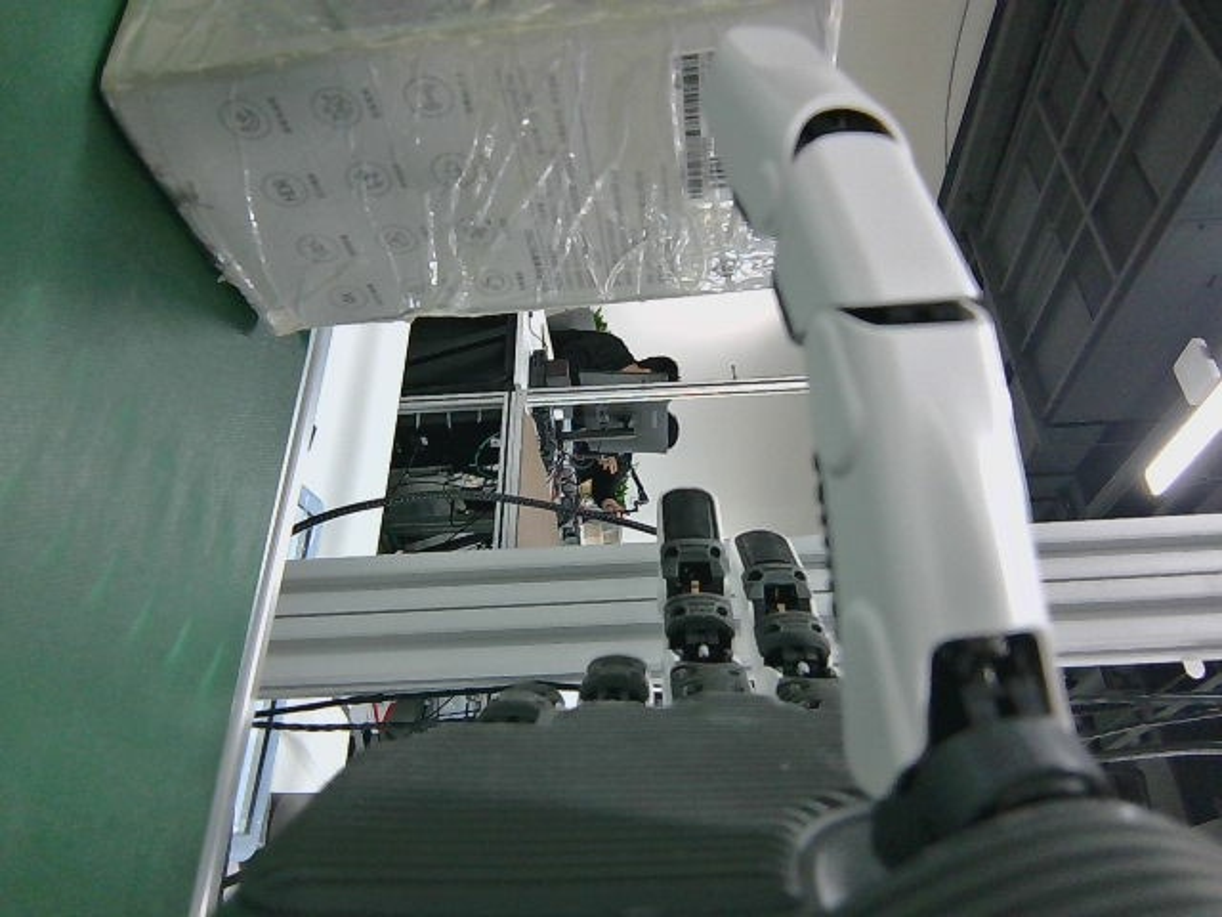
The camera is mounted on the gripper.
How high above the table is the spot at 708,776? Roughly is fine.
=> Relative to the table, the height of the spot at 708,776 is 12 cm.
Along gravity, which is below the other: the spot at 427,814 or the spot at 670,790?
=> The one that's lower is the spot at 427,814.
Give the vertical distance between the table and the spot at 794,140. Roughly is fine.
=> Relative to the table, the height of the spot at 794,140 is 13 cm.
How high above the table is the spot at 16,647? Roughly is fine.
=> Measured up from the table, the spot at 16,647 is at 0 cm.
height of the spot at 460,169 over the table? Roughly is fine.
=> Measured up from the table, the spot at 460,169 is at 8 cm.
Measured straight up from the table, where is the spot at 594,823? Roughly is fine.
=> Measured up from the table, the spot at 594,823 is at 11 cm.
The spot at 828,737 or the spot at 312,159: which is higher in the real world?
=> Of the spot at 828,737 and the spot at 312,159, the spot at 828,737 is higher.
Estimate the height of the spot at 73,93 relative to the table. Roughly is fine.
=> Measured up from the table, the spot at 73,93 is at 0 cm.
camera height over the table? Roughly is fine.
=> The camera is 12 cm above the table.
